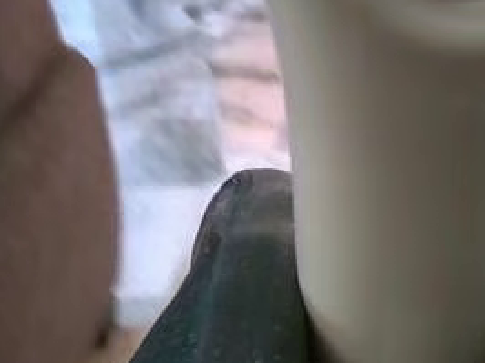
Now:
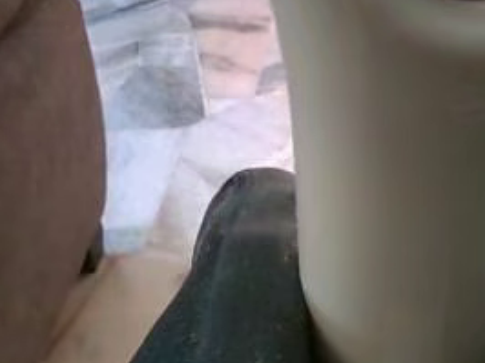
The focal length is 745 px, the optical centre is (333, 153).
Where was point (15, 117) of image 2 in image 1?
[23, 206]
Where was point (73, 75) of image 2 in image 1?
[86, 154]
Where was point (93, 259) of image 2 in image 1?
[104, 332]
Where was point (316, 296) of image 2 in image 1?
on the gripper
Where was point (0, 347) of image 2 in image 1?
out of view
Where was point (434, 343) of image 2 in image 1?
on the gripper
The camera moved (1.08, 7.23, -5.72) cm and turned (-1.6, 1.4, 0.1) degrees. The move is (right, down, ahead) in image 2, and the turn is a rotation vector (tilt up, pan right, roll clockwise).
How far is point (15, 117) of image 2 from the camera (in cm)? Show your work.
Same point in image 1: (23, 206)
Lens distortion: small
With the camera's turn undone = (23, 206) rotated by (1.6, -1.4, -0.1) degrees = (2, 186)
Parallax in y = 186 - 117 = 69 px
Pixels from centre = 186 - 153 = 33 px
Depth = (focal length * move down - pixels from centre * move ahead) / parallax = (745 * 7.23 - 33 * (-5.72)) / 69 = (5386.35 - (-188.76)) / 69 = 5575.11 / 69 = 80.8 cm
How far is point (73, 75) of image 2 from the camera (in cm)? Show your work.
Same point in image 1: (86, 154)
Lens distortion: small
With the camera's turn undone = (86, 154) rotated by (1.6, -1.4, -0.1) degrees = (66, 134)
Parallax in y = 134 - 75 = 59 px
Pixels from centre = 134 - 153 = -19 px
Depth = (focal length * move down - pixels from centre * move ahead) / parallax = (745 * 7.23 - (-19) * (-5.72)) / 59 = (5386.35 - 108.68) / 59 = 5277.67 / 59 = 89.5 cm
